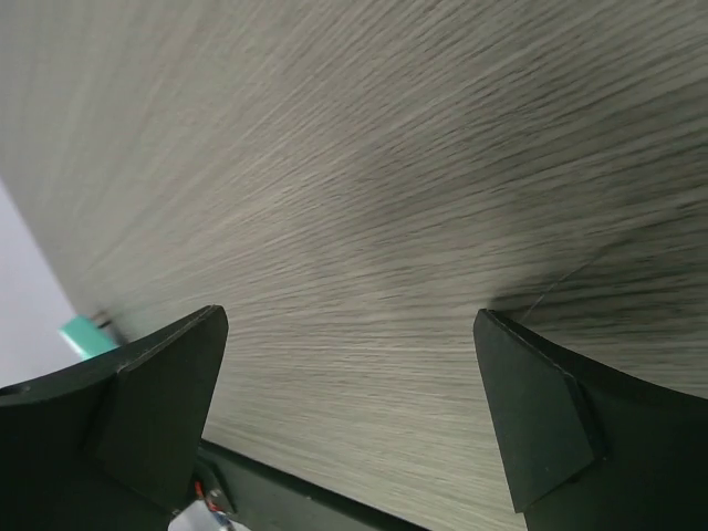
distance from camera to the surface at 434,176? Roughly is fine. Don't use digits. Fourteen centimetres
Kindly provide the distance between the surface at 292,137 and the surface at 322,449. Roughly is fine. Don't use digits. Twenty centimetres
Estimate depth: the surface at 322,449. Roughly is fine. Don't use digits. Twenty-nine centimetres
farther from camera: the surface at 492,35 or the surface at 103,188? The surface at 103,188
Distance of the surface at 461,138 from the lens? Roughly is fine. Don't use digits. Thirteen centimetres
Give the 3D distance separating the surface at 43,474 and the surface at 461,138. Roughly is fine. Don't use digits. Twelve centimetres
